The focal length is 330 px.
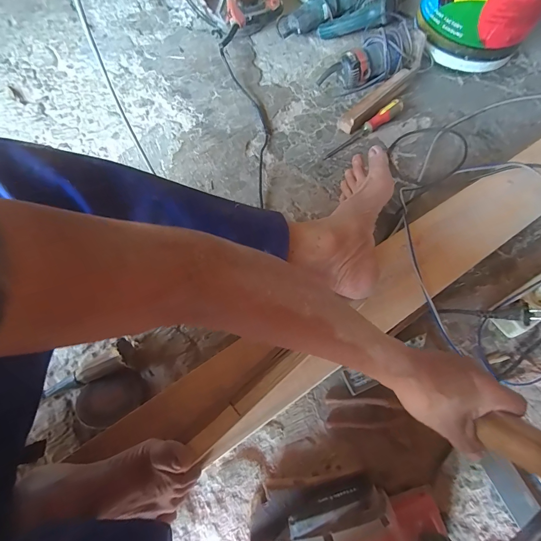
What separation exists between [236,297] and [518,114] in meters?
0.885

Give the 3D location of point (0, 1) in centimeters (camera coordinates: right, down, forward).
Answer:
(-86.8, -86.4, 105.1)

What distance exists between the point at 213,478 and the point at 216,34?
1.046 m

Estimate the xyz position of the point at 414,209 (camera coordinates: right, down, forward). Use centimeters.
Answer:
(28.3, -12.0, 64.4)

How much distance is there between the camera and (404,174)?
0.695 meters

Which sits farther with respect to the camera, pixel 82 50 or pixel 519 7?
pixel 82 50

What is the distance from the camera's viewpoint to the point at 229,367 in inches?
18.84

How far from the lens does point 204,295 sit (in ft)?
0.742

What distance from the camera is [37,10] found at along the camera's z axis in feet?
3.297

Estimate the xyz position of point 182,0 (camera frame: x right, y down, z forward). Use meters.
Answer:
(-0.269, -0.826, 1.000)

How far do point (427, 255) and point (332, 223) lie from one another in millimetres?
207

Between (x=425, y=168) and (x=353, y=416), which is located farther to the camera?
(x=425, y=168)

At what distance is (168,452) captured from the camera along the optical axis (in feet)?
1.280

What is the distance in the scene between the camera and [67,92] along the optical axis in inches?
34.04

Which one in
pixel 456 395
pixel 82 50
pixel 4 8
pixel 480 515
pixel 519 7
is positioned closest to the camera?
pixel 456 395

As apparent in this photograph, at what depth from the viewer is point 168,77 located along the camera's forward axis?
33.90 inches

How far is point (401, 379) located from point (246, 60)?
0.918 metres

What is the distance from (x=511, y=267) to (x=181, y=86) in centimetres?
85.1

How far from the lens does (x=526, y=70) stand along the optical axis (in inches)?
32.38

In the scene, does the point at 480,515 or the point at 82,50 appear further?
the point at 82,50

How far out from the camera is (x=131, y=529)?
0.328 m

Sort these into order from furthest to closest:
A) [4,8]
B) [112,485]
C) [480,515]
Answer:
[4,8], [480,515], [112,485]

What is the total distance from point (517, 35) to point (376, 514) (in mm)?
1004
